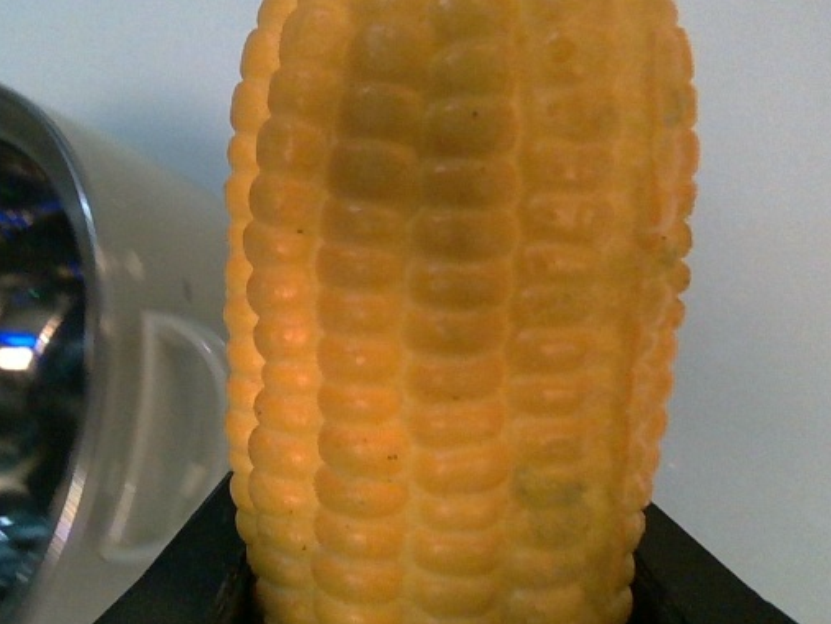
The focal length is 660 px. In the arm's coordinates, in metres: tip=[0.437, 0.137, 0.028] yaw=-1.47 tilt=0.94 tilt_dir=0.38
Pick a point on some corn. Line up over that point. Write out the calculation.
Corn: at (462, 319)
Where the gripper would land: (414, 441)
Gap right in the picture ~ 0.017 m
Gap up in the picture ~ 0.005 m
Picture right, in the arm's axes = (cos(yaw), sin(yaw)) = (cos(-1.47), sin(-1.47)) = (0.101, -0.995)
Picture up, in the arm's axes = (-sin(yaw), cos(yaw)) = (0.995, 0.101)
Move = gap right * picture right + gap up * picture up = 0.017 * (0.101, -0.995) + 0.005 * (0.995, 0.101) = (0.007, -0.016) m
Goal = tip + move = (0.437, 0.137) + (0.007, -0.016) = (0.444, 0.121) m
Distance to move = sqrt(0.007**2 + (-0.016)**2) = 0.017 m
Lined up before the move (within 0.02 m)? 0.017 < 0.02, so yes
